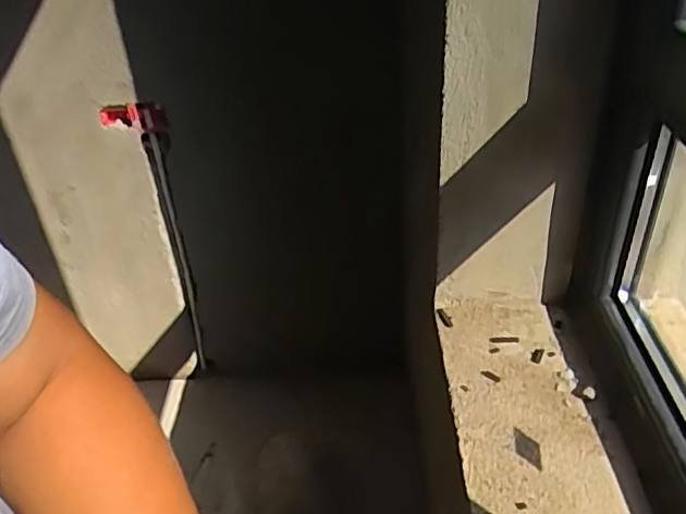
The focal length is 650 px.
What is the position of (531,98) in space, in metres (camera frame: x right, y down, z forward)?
(0.237, -0.199, 0.814)

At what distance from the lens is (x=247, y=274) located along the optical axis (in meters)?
1.723

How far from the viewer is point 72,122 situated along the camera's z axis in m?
1.429

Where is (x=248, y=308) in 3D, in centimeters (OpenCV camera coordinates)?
(-26.1, 14.3, 180.1)

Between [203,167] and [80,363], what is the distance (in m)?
1.199

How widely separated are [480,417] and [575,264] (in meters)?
0.322

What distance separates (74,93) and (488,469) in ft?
3.767

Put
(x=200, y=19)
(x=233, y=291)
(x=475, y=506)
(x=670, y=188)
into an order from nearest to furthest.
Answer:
(x=475, y=506) < (x=670, y=188) < (x=200, y=19) < (x=233, y=291)

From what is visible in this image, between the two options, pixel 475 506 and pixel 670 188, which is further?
pixel 670 188

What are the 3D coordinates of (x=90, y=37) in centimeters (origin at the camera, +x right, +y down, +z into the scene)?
(-52.1, -45.4, 134.4)

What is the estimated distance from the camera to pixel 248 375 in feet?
6.239

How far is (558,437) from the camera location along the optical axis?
81.8 cm

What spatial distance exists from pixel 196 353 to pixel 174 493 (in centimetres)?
155.1

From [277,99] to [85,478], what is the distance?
3.452 ft

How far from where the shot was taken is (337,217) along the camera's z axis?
141.5 centimetres

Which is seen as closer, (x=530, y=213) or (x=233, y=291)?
(x=530, y=213)

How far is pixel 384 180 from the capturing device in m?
1.175

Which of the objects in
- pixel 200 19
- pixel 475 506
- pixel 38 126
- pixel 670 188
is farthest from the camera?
pixel 38 126

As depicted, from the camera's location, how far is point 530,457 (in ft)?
2.610

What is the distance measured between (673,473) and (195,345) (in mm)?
1381

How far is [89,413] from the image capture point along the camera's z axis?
0.368m

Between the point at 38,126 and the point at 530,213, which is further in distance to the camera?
the point at 38,126

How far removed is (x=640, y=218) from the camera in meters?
0.901
